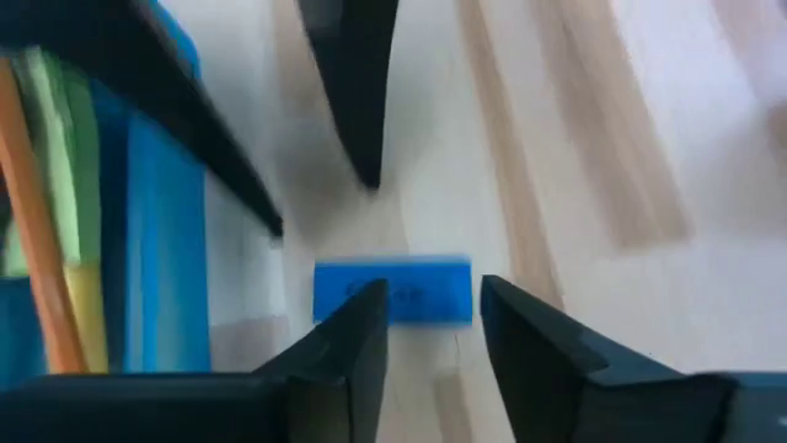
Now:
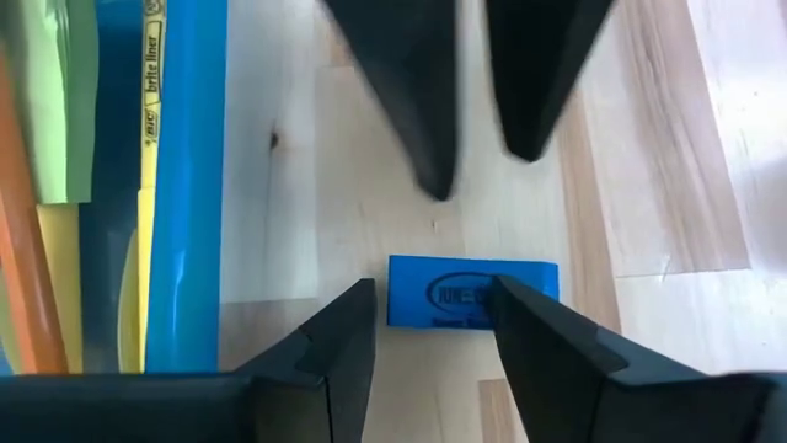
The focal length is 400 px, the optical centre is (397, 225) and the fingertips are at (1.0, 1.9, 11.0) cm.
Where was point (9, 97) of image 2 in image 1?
[39, 190]
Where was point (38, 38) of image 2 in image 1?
[54, 143]
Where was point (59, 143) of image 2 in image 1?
[73, 223]
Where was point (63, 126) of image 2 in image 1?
[77, 207]
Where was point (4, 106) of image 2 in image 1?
[35, 194]
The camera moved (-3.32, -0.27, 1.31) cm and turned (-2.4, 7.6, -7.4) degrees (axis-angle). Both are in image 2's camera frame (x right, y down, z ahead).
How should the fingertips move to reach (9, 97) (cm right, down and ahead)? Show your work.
Same point in image 1: (39, 190)
Lens distortion: small
Corrected for the turn = (39, 190) rotated by (2.4, -7.6, 7.4) degrees = (-63, 110)
Shift in x = -63 − 9 = -72 px
Pixels from centre = -63 − 397 = -460 px
Depth = (focal length × move right − pixels from centre × move ahead) ÷ shift = (400 × (-3.32) − (-460) × 1.31) ÷ (-72) = (-1328 − (-602.6)) ÷ (-72) = -725.4 ÷ (-72) = 10.1 cm
Right of the camera = (x − centre x) × depth ÷ focal length = (9 − 397) × 10.1 ÷ 400 = -9.8 cm
Down from the camera = (y − centre y) × depth ÷ focal length = (97 − 225) × 10.1 ÷ 400 = -3.2 cm
From the fingertips = (right, down, depth) − fingertips = (-9.8, -3.2, 10.1) − (1.0, 1.9, 11.0) = (-10.8, -5.1, -0.9) cm
Would closing now pinch that exact spot? no
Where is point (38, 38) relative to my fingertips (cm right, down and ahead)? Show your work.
Same point in image 1: (54, 143)
Lens distortion: small
Corrected for the turn = (54, 143) rotated by (2.4, -7.6, 7.4) degrees = (-38, 59)
Shift in x = -38 − 38 = -76 px
Pixels from centre = -38 − 397 = -435 px
Depth = (focal length × move right − pixels from centre × move ahead) ÷ shift = (400 × (-3.32) − (-435) × 1.31) ÷ (-76) = (-1328 − (-569.85)) ÷ (-76) = -758.15 ÷ (-76) = 10.0 cm
Right of the camera = (x − centre x) × depth ÷ focal length = (38 − 397) × 10.0 ÷ 400 = -9.0 cm
Down from the camera = (y − centre y) × depth ÷ focal length = (38 − 225) × 10.0 ÷ 400 = -4.7 cm
From the fingertips = (right, down, depth) − fingertips = (-9.0, -4.7, 10.0) − (1.0, 1.9, 11.0) = (-10.0, -6.6, -1.0) cm
Would closing now pinch that exact spot? no
